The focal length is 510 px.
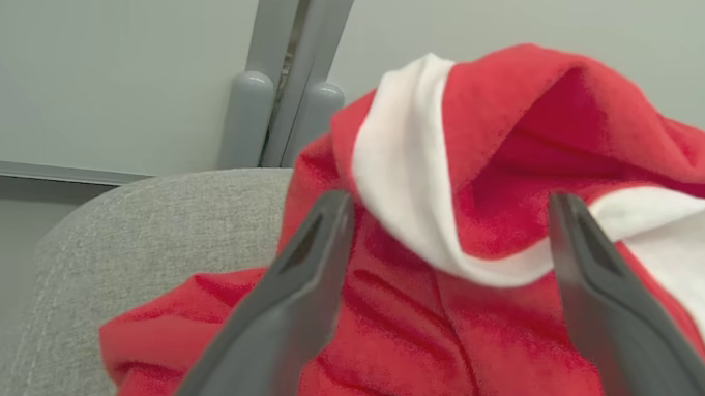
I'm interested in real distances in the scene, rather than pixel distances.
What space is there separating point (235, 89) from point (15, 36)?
183 millimetres

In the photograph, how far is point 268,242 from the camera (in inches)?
8.71

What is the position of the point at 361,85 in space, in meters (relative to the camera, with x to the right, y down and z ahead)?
(0.011, -0.120, 0.541)

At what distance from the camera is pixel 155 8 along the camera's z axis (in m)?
0.468

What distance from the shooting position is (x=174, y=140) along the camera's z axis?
56.7 centimetres

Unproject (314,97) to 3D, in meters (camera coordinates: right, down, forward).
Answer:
(-0.038, -0.105, 0.541)

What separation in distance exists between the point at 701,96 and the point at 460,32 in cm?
34.6

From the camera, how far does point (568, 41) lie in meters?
0.521

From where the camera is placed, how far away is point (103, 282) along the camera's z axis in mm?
212

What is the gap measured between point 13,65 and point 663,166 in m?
0.540

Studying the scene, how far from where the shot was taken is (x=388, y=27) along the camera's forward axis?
1.641 feet

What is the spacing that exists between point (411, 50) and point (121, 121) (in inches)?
11.82

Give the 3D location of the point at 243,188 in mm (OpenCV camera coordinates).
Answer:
(-52, -5, 257)

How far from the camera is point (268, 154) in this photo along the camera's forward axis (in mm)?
570

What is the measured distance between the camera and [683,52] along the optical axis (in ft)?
1.763

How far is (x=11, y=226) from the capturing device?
594 millimetres

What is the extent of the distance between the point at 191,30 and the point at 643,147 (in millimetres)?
447
